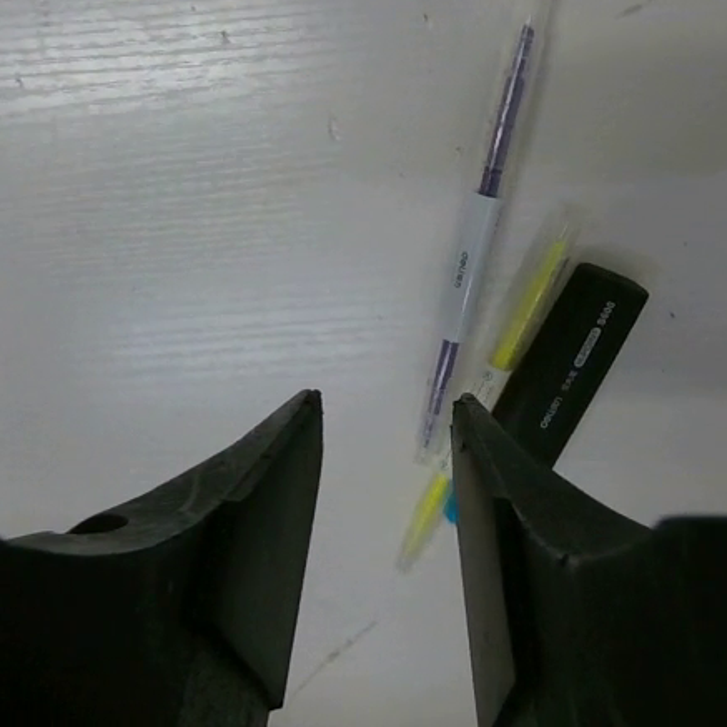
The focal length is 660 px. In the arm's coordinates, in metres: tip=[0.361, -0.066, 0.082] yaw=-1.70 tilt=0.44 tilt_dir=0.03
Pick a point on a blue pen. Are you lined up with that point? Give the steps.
Blue pen: pixel (483, 203)
Going straight down, the gripper lands at: (410, 293)
Error right in the image ≈ 0.022 m
Error up in the image ≈ 0.032 m
Image right, in the arm's axes = (cos(yaw), sin(yaw)) = (cos(-1.70), sin(-1.70)) = (-0.129, -0.992)
Image up, in the arm's axes = (-sin(yaw), cos(yaw)) = (0.992, -0.129)
Move = error right * image right + error up * image up = 0.022 * (-0.129, -0.992) + 0.032 * (0.992, -0.129) = (0.029, -0.026) m
Goal = tip + move = (0.361, -0.066) + (0.029, -0.026) = (0.390, -0.092) m
Length of the move = sqrt(0.029^2 + (-0.026)^2) = 0.039 m
Lined up (within 0.02 m)? 0.039 >= 0.02, so no
